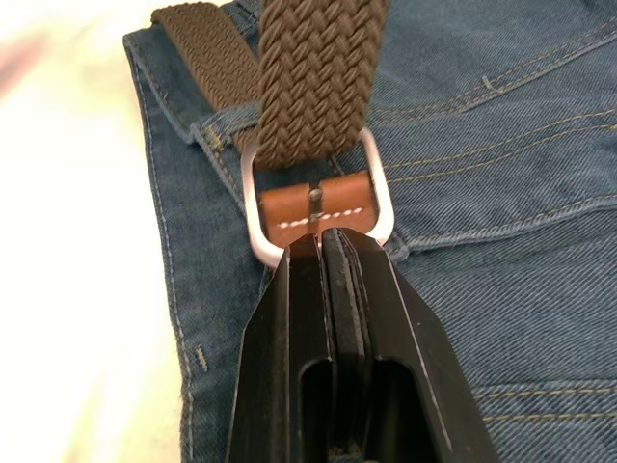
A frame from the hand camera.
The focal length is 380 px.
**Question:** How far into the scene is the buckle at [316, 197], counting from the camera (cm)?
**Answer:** 10.9

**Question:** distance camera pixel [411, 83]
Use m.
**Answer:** 0.182

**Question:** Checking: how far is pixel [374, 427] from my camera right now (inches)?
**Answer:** 2.4

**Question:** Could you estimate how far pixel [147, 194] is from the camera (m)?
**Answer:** 0.159

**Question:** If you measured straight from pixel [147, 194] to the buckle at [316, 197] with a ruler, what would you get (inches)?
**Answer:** 3.4

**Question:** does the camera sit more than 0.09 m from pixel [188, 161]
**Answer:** Yes.

